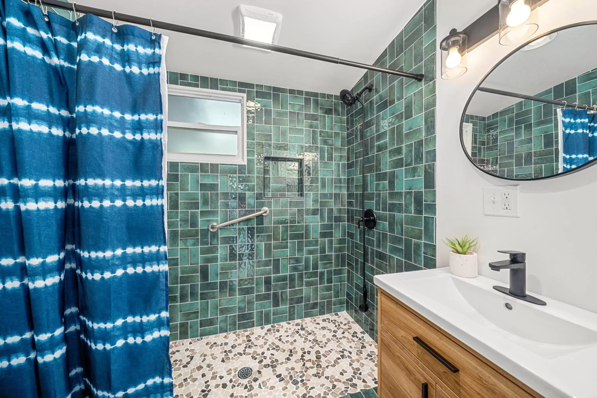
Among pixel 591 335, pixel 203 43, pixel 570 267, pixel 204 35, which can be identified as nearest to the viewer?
pixel 591 335

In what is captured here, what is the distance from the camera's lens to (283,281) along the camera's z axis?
7.11ft

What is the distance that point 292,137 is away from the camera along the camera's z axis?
217cm

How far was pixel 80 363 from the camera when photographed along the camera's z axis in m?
0.83

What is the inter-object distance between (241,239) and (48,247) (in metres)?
1.41

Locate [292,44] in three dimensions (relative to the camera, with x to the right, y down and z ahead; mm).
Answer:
(-48, -1176, 1643)

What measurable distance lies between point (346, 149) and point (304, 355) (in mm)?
1939

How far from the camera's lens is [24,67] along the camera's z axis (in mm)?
681

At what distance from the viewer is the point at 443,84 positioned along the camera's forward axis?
47.8 inches

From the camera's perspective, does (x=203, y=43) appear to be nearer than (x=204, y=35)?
No

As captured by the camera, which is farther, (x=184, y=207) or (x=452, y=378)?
(x=184, y=207)

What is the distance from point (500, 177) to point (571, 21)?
0.56m

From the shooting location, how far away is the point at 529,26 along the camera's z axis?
0.82 m

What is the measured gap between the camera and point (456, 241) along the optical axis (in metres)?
1.15

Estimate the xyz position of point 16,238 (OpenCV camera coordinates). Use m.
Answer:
(-0.89, 0.13, 0.68)

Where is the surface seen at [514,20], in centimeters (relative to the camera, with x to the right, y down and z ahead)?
(81, -67, 81)

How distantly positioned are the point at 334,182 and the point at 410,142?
0.96m

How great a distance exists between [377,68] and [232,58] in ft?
3.84

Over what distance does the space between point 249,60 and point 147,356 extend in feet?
6.54

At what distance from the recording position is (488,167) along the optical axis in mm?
995

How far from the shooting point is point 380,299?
105 centimetres

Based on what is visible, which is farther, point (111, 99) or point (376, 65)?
point (376, 65)

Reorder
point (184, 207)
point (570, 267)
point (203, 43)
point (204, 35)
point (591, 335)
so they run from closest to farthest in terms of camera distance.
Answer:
point (591, 335)
point (570, 267)
point (204, 35)
point (203, 43)
point (184, 207)
